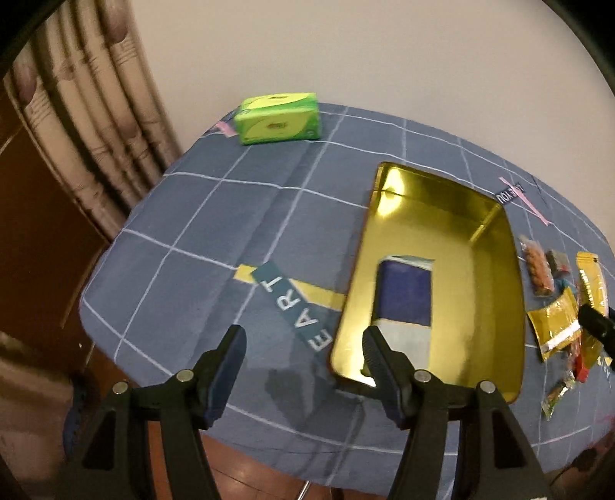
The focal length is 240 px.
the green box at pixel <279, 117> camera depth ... 12.4 in.
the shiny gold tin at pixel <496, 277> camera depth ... 8.4 in.
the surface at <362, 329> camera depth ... 7.9 in.
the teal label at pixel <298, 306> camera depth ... 8.5 in.
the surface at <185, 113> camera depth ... 22.4 in.
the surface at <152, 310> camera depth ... 8.6 in.
